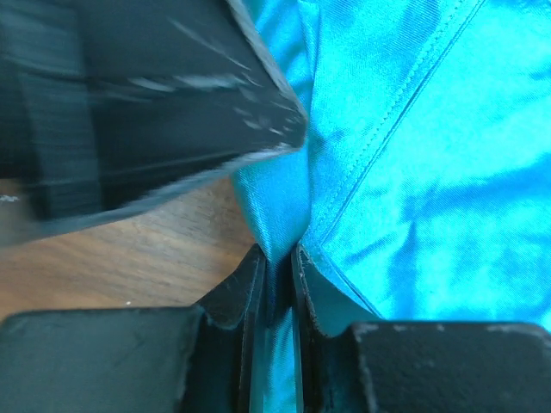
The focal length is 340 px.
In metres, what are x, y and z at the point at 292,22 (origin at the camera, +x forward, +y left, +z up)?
(0.132, -0.004, 0.075)

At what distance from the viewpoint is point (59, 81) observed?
5.9 centimetres

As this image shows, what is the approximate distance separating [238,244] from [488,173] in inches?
4.55

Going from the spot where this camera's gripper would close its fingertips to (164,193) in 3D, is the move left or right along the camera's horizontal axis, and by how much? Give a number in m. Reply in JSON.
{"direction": "left", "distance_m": 0.026}

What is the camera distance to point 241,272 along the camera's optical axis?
4.27 inches

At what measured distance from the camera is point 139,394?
0.029 meters

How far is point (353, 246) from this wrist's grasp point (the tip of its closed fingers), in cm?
3.3

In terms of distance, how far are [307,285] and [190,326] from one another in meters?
0.065

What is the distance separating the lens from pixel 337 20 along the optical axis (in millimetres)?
135

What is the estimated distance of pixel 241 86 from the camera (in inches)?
3.64

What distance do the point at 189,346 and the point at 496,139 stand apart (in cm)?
15.8

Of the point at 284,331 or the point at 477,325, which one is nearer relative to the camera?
the point at 477,325

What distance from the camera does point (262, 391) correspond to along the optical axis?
0.096m

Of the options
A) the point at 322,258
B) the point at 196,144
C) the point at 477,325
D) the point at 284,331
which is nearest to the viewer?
the point at 477,325

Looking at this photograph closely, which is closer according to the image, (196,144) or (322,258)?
(196,144)

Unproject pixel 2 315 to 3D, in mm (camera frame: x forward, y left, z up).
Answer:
(155, 130, -48)

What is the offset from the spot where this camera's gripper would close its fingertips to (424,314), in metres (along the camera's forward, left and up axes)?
(0.009, -0.068, -0.030)

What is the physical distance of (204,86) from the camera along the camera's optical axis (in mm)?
85

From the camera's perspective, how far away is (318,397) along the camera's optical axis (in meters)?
0.060

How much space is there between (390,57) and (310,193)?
0.064m

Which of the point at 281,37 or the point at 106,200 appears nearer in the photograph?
the point at 106,200

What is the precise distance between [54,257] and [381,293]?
15.0cm

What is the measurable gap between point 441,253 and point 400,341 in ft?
0.448

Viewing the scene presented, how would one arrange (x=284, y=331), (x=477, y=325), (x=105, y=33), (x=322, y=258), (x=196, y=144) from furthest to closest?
1. (x=322, y=258)
2. (x=284, y=331)
3. (x=196, y=144)
4. (x=105, y=33)
5. (x=477, y=325)

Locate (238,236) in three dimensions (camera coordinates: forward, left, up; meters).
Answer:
(0.152, 0.020, -0.011)

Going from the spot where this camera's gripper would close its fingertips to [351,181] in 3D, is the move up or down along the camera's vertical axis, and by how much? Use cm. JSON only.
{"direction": "up", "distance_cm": 3.1}

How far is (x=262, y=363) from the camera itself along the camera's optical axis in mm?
94
